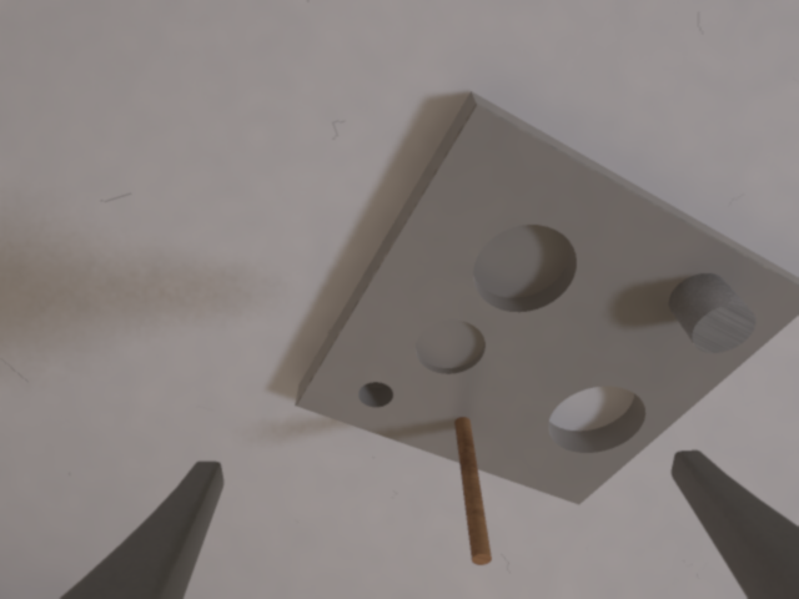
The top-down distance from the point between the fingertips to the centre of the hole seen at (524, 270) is 3.1 cm.
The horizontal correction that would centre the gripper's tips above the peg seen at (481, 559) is 7.2 cm.
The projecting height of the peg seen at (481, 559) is 5.5 cm.
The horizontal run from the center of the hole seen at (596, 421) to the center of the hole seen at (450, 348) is 6.8 cm.
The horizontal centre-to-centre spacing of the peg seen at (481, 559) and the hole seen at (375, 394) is 3.6 cm.
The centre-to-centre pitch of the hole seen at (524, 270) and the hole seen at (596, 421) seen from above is 7.7 cm.
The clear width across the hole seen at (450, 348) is 2.4 cm.
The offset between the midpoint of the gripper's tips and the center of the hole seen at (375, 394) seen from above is 5.8 cm.
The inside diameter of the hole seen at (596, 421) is 3.6 cm.
